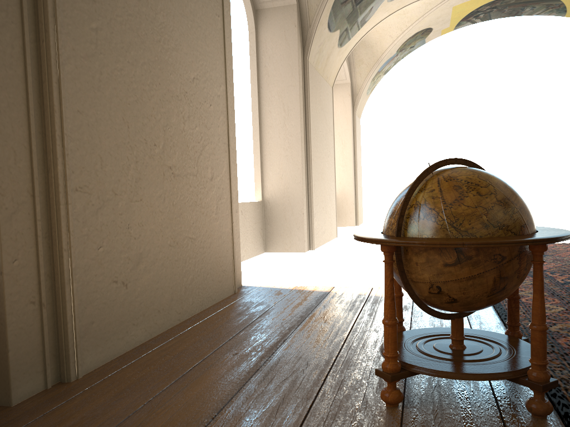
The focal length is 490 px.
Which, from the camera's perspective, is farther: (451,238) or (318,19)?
(318,19)

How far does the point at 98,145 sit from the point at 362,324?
110 inches

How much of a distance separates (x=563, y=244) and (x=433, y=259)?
8.83 meters

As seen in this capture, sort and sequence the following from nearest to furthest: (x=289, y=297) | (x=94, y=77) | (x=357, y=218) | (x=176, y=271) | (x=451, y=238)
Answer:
(x=451, y=238), (x=94, y=77), (x=176, y=271), (x=289, y=297), (x=357, y=218)

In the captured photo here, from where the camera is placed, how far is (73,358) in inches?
136

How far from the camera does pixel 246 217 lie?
385 inches

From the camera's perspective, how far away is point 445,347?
3146 millimetres

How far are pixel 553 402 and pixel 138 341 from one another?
314cm

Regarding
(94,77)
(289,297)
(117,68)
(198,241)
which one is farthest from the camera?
(289,297)

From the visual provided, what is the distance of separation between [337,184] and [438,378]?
15219mm

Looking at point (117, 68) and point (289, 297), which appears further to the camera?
point (289, 297)

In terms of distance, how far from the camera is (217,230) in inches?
234

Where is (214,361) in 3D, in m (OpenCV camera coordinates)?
(-0.54, 1.05, 3.77)

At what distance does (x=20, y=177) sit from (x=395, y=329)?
252 centimetres

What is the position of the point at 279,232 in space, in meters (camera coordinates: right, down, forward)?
(-0.13, 0.19, 10.75)

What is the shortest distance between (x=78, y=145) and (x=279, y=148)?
7.28 metres

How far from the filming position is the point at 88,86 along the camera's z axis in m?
3.68

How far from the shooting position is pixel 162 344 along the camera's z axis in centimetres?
424

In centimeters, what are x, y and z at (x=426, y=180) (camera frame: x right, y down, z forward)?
(84, -26, 295)

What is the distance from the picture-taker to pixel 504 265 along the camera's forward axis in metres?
2.69

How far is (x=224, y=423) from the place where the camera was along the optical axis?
8.93 ft

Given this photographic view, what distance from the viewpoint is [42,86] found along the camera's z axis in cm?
334

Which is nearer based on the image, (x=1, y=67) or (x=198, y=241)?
(x=1, y=67)
